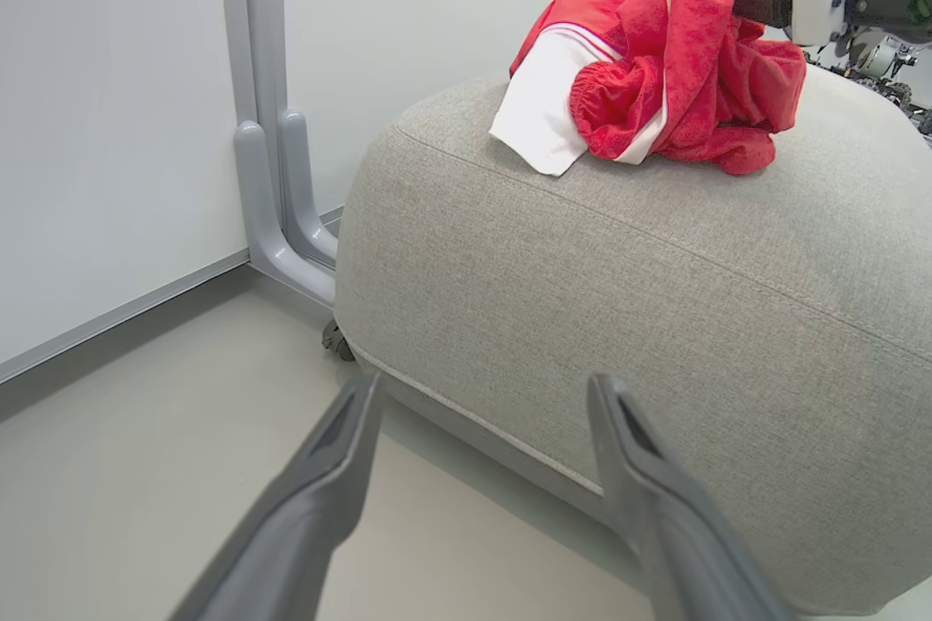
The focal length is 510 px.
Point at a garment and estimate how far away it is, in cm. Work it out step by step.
Position in the image: (649, 77)
Opposite edges: (508, 87), (801, 87)
Apparent size = 801 − 508 = 293 px
Real size ≈ 20.1 cm
Distance = focal length × real size / apparent size = 510 × 20.1 / 293 = 35.0 cm
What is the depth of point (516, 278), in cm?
38.4
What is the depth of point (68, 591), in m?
0.407
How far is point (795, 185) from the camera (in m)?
0.385
